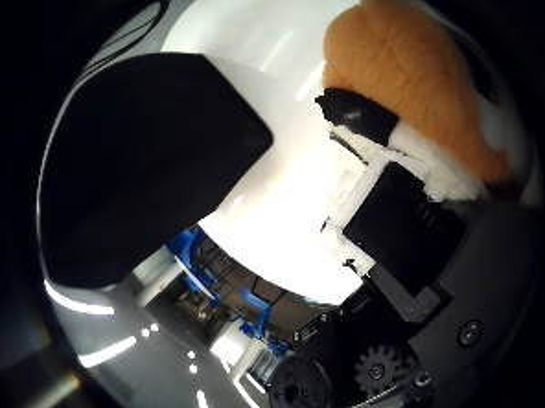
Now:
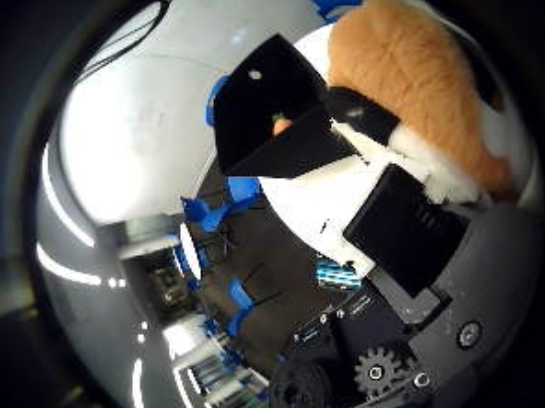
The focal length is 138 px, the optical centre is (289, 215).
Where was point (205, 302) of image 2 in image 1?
[234, 306]
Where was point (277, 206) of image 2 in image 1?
[221, 243]
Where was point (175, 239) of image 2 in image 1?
[182, 263]
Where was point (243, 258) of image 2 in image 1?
hidden
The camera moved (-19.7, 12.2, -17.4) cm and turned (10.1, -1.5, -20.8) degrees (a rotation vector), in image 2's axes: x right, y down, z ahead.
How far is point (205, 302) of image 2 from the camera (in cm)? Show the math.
Same point in image 1: (234, 306)
Lens distortion: too large to triangulate
Depth by eye: about 451.2 cm
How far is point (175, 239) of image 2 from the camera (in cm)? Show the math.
Same point in image 1: (182, 263)
Lens distortion: too large to triangulate
Depth by eye: about 423.3 cm
